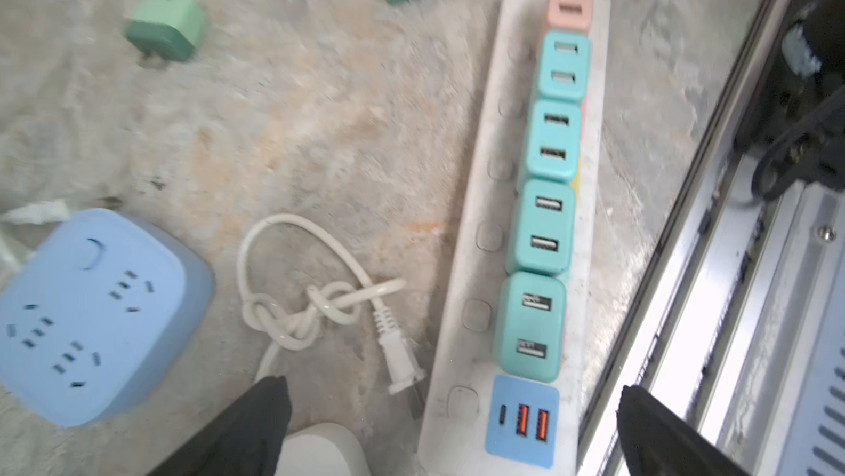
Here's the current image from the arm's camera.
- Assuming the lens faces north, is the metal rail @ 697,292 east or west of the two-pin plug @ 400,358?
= east
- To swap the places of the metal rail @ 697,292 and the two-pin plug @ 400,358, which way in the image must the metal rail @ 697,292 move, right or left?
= left
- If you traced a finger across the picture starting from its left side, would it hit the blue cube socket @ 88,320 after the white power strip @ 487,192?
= no
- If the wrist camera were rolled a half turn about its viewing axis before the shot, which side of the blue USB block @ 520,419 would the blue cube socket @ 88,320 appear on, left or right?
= right
